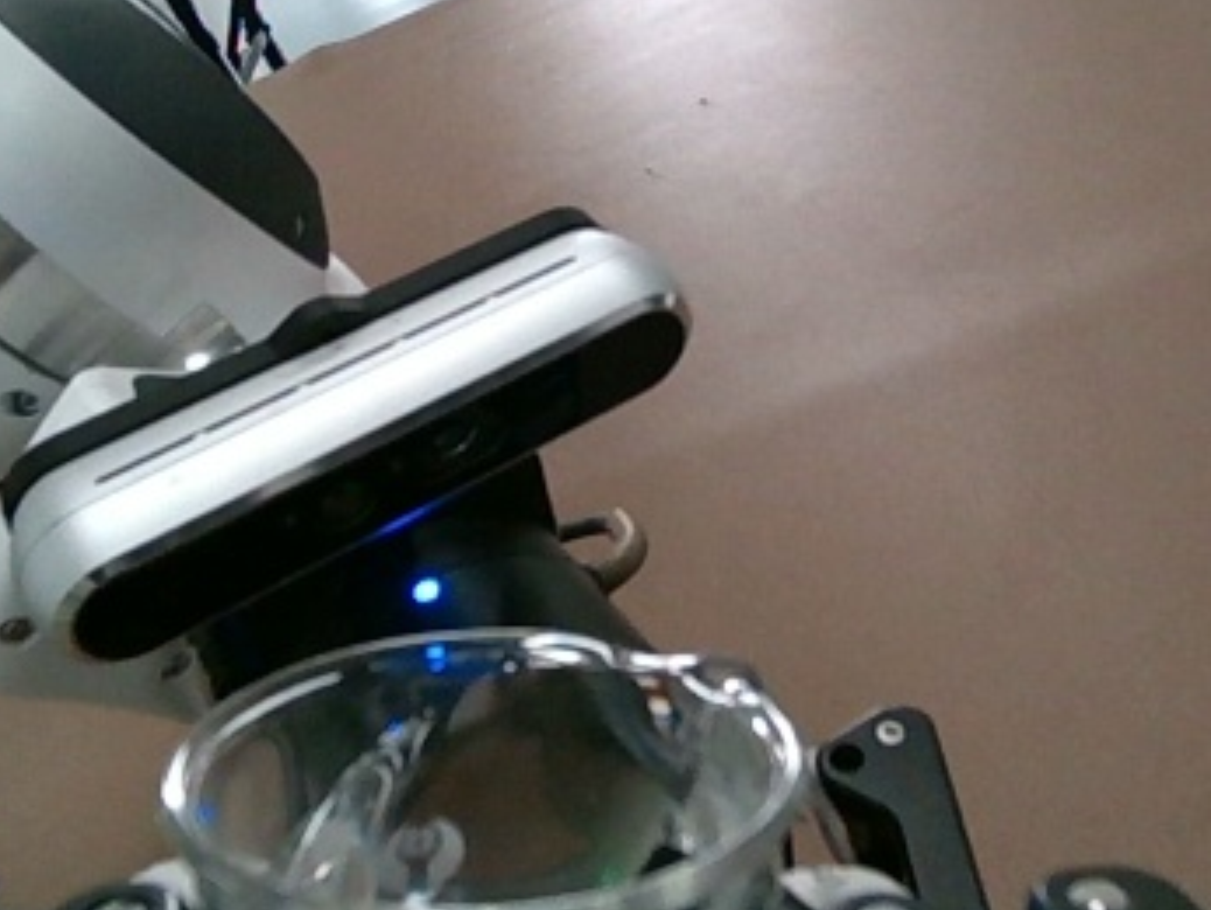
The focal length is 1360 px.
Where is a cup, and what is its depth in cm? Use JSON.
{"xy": [481, 855], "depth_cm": 15.2}
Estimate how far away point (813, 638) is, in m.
0.41
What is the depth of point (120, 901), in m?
0.12
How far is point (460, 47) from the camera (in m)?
1.05
